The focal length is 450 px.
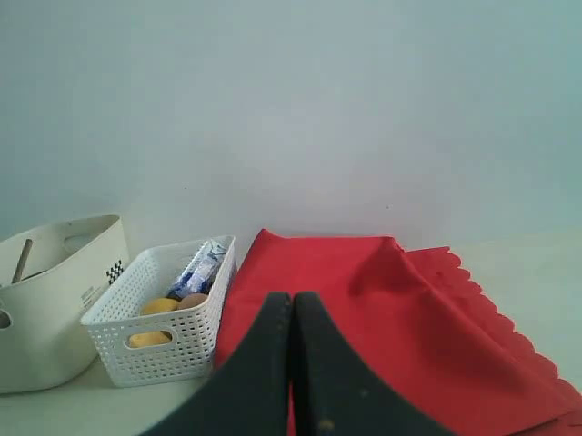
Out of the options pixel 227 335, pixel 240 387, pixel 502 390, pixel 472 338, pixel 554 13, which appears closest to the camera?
pixel 240 387

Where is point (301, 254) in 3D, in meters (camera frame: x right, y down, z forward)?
(0.017, 0.076, 0.629)

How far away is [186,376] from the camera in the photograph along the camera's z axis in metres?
0.509

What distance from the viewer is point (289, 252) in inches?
24.55

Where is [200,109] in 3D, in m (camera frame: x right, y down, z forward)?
(-0.128, -0.132, 0.648)

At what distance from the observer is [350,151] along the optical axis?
26.06 inches

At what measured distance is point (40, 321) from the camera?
0.508 metres

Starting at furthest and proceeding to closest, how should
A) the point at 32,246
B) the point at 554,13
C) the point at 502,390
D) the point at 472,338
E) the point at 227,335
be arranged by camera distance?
the point at 32,246 > the point at 554,13 > the point at 227,335 > the point at 472,338 > the point at 502,390

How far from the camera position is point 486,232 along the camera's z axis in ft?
2.295

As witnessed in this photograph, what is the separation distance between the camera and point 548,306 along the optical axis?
51.3 cm

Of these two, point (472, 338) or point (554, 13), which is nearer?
point (472, 338)

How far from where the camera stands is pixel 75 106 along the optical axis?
25.74 inches

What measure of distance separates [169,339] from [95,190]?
12.13 inches

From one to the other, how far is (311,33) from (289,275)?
328 mm

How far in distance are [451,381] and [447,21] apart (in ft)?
1.460

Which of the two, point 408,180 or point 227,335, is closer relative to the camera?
point 227,335

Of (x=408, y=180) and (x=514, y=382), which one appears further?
(x=408, y=180)

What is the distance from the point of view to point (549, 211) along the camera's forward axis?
68.4 centimetres

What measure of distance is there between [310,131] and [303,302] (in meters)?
0.561

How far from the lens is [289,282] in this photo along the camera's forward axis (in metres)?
0.596

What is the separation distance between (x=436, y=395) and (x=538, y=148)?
42.0 cm

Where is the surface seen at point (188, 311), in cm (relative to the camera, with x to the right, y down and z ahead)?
(-10.6, 11.6, 47.2)

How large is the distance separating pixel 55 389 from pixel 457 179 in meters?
0.600
